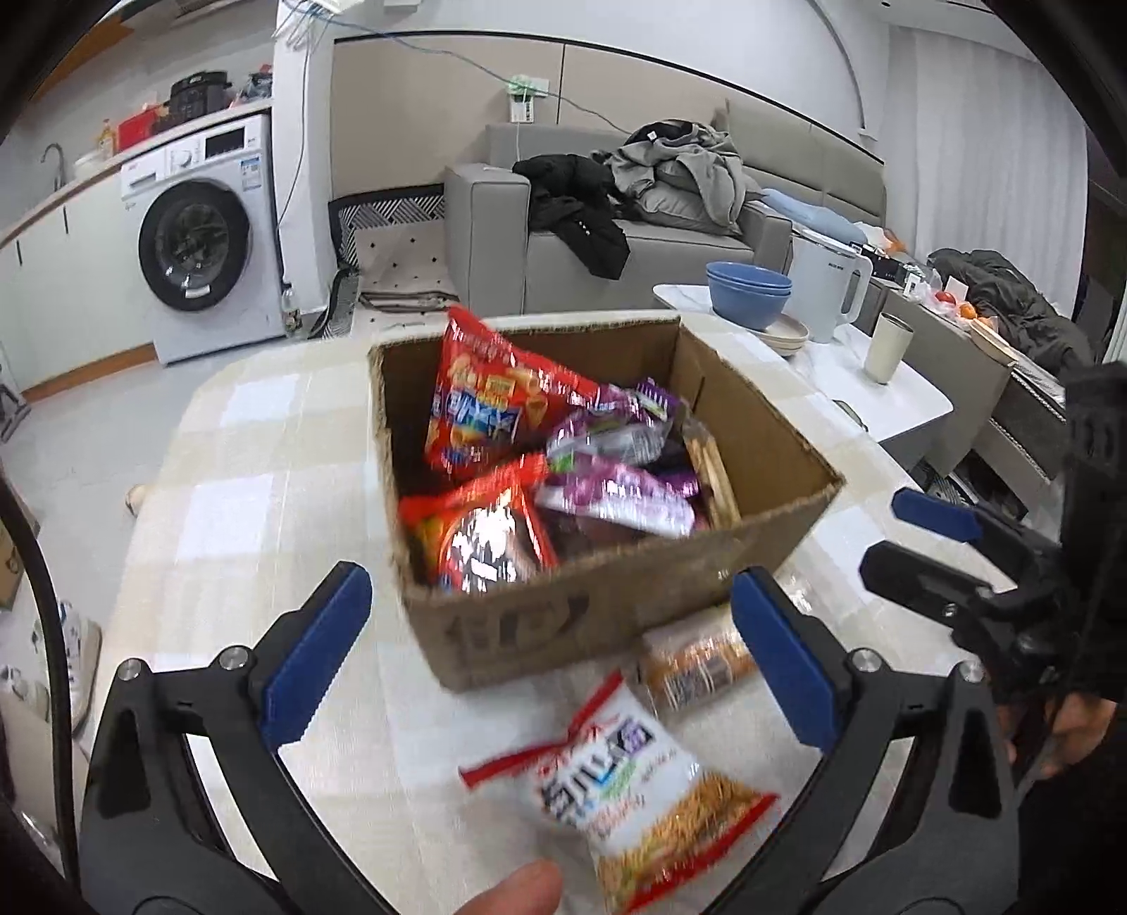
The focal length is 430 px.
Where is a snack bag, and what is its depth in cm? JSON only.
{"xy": [499, 395], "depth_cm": 24.1}
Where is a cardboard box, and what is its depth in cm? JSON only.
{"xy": [592, 604], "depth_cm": 17.3}
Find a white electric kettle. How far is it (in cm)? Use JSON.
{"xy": [823, 264], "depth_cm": 86.1}
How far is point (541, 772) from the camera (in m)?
0.17
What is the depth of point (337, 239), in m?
1.89
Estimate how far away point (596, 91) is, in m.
1.77
